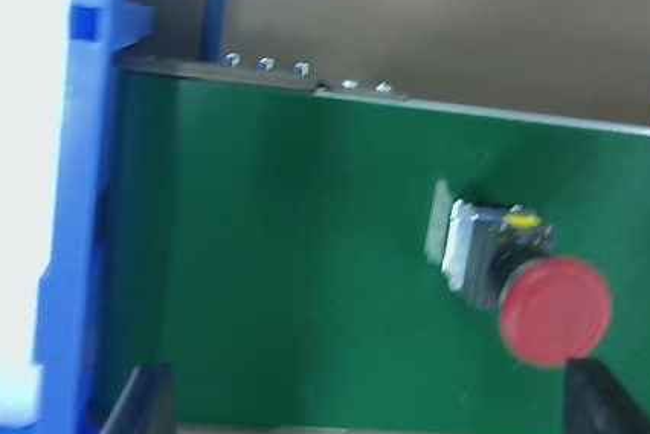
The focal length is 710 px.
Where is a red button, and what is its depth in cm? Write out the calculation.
Position in the image: (554, 315)
Edge pixels: (499, 311), (611, 311)
Size in pixels = 611 - 499 = 112 px
True size ≈ 3.9 cm
Depth = focal length × true size / size in pixels = 710 × 3.9 / 112 = 24.7 cm
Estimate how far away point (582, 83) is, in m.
0.374
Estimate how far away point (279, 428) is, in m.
0.307
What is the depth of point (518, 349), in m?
0.255
